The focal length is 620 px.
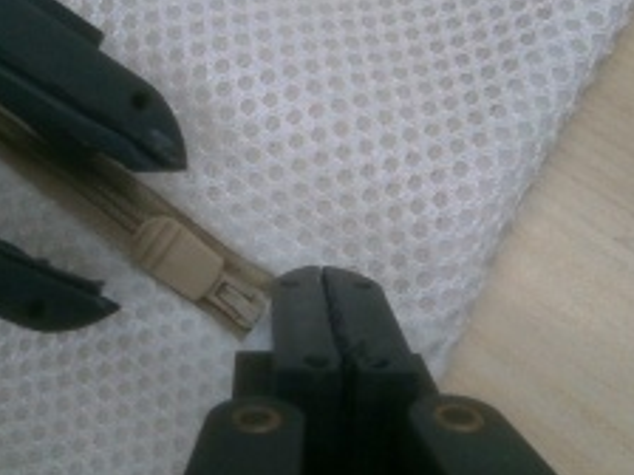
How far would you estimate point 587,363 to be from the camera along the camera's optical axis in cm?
11.1

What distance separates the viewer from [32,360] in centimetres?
10.8

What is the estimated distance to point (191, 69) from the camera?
4.61 inches

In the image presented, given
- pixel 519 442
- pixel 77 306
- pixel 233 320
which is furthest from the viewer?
pixel 233 320

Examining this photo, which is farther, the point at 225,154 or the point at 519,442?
the point at 225,154

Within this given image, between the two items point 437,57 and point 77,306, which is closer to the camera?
point 77,306

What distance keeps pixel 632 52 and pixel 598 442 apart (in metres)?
0.07

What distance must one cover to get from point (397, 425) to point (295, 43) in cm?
8.0

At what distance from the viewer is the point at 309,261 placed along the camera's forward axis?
11.0 centimetres

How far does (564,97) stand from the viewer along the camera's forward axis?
0.11m

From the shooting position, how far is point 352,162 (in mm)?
113

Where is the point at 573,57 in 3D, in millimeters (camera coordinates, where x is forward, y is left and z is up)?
(114, -45, 31)

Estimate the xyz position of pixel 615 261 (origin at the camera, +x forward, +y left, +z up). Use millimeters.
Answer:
(113, -53, -5)

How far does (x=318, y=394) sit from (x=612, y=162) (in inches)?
3.16

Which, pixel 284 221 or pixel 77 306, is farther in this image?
pixel 284 221

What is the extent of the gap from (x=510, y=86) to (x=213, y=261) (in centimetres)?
6.2

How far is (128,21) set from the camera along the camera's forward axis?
0.12m

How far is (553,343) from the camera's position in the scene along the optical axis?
111 millimetres

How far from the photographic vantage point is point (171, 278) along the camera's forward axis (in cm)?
10.9

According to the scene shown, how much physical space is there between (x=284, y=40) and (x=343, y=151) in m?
0.03

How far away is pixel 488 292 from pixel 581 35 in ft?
0.16

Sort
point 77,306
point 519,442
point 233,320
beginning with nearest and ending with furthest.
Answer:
point 519,442 → point 77,306 → point 233,320

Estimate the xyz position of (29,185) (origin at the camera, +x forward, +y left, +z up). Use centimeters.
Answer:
(11.4, 5.5, 1.0)
